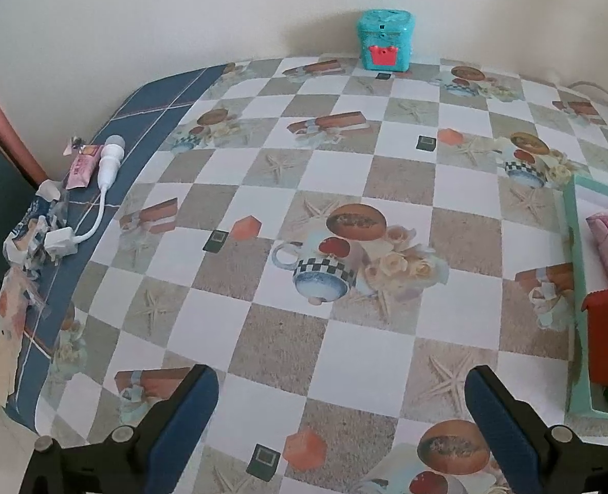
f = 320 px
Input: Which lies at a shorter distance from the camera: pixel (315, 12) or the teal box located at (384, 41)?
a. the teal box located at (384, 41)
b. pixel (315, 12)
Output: a
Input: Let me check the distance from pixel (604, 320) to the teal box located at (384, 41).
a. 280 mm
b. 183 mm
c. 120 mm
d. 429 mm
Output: d
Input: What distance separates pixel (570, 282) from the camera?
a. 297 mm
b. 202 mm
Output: b
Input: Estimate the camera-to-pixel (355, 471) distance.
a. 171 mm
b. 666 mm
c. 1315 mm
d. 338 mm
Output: a
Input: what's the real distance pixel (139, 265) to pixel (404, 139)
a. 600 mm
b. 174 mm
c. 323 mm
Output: c
